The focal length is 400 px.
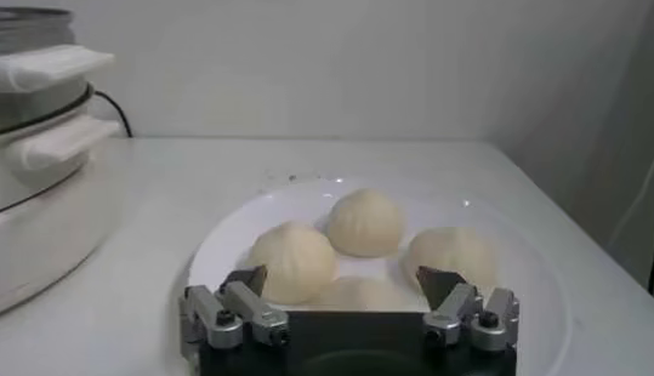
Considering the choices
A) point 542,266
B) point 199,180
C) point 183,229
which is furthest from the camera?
point 199,180

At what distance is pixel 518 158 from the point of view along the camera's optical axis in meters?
0.67

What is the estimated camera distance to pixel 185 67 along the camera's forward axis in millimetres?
615

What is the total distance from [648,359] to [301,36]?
0.54 meters

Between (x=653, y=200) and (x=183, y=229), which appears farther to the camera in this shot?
(x=653, y=200)

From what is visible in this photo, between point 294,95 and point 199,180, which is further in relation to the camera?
point 294,95

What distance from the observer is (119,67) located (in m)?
0.62

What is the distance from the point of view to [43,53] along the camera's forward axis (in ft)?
0.99

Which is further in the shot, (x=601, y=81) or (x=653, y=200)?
(x=653, y=200)

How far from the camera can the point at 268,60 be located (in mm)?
606

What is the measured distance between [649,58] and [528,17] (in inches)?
7.90

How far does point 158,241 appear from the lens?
0.43 meters

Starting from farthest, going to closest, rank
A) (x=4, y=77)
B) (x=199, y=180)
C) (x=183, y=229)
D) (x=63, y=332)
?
(x=199, y=180) → (x=183, y=229) → (x=63, y=332) → (x=4, y=77)

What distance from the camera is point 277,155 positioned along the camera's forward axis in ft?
2.11

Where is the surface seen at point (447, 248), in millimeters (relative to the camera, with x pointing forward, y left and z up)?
(335, -101, -50)

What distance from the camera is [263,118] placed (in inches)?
25.59

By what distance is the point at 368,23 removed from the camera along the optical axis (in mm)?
577

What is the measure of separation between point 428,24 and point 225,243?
1.399 ft

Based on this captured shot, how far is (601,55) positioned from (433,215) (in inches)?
15.49

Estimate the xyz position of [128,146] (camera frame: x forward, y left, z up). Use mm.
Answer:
(655, 332, 70)

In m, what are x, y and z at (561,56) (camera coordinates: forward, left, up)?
(0.589, -0.350, 0.197)

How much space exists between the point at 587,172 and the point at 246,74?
59.7 cm

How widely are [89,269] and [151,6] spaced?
39.9 cm
